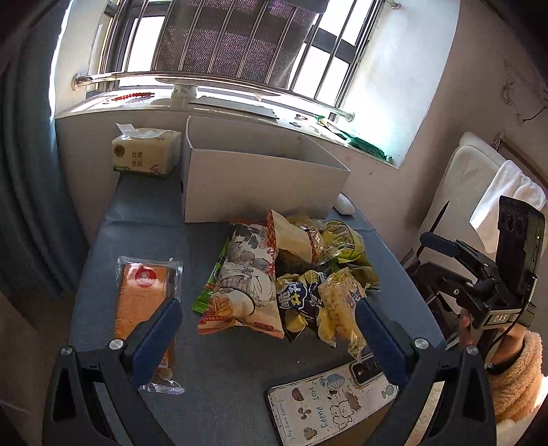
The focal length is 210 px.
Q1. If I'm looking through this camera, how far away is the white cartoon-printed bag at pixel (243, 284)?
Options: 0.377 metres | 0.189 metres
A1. 0.189 metres

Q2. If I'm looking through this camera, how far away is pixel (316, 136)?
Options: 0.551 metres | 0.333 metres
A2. 0.551 metres

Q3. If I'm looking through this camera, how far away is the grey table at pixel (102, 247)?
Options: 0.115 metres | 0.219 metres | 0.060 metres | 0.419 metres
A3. 0.219 metres

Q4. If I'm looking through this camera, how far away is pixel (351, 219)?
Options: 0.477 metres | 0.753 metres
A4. 0.477 metres

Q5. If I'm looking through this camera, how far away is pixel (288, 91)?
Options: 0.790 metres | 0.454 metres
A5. 0.790 metres

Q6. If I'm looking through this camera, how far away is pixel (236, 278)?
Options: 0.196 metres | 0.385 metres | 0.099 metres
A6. 0.196 metres

